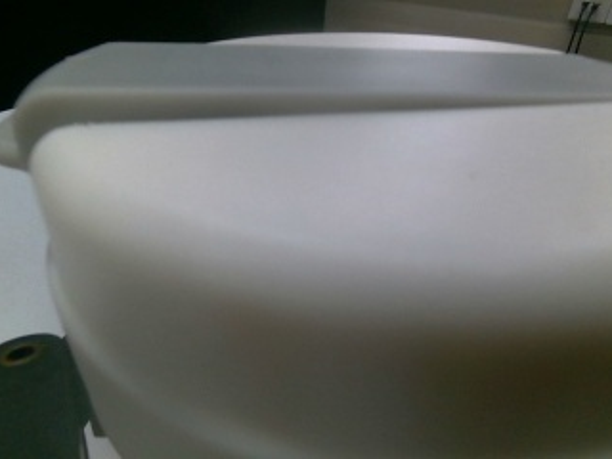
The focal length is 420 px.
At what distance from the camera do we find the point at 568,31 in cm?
109.0

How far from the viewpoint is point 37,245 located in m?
0.217

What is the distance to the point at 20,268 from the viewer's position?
202 millimetres

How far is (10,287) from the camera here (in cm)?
19.2

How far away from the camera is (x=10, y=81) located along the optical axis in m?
0.659

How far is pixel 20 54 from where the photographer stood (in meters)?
0.657
